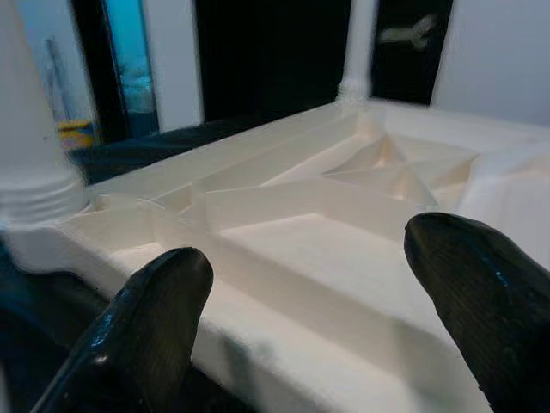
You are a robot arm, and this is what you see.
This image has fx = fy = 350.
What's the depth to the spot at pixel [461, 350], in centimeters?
7.9 centimeters
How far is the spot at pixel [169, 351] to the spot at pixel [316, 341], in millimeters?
99 millimeters
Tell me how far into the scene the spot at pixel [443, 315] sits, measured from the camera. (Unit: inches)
3.4 inches
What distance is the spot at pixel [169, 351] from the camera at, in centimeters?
7.3 centimeters
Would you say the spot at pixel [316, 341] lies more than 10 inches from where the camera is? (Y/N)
N
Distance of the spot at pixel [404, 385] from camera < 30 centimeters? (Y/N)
Y
